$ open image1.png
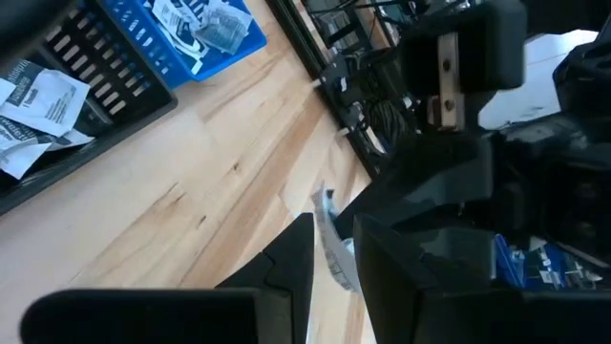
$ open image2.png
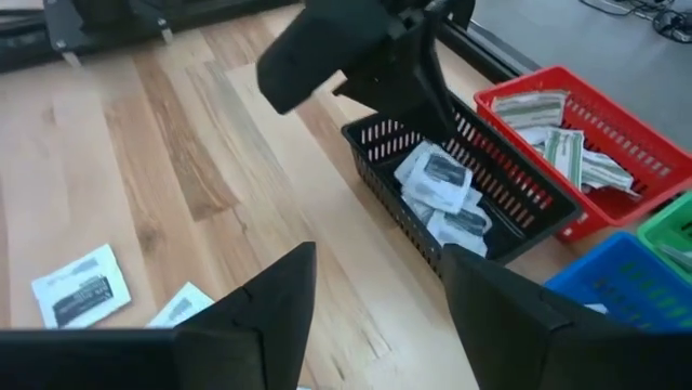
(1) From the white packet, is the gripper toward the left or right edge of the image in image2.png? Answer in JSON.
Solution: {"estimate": "right"}
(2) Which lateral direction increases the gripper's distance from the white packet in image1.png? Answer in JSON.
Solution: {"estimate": "right"}
